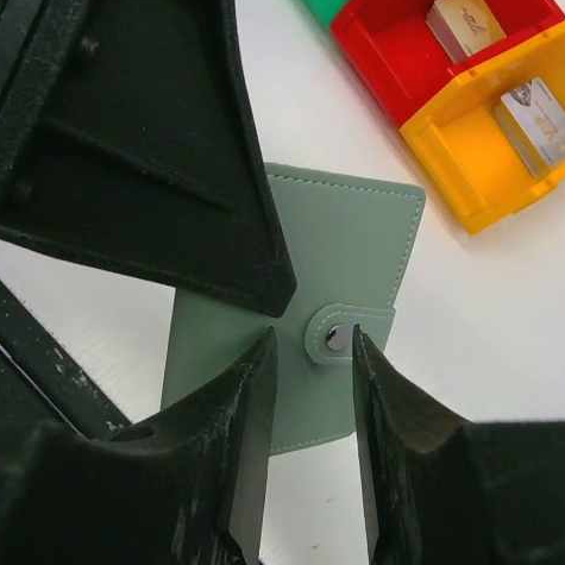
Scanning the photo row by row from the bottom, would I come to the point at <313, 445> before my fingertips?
Yes.

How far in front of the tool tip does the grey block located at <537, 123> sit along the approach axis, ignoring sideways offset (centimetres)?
Roughly 33.2 centimetres.

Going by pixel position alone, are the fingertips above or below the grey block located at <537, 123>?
The fingertips appear below the grey block located at <537, 123> in the image.

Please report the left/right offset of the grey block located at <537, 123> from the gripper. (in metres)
Best guess: 0.210 metres right.

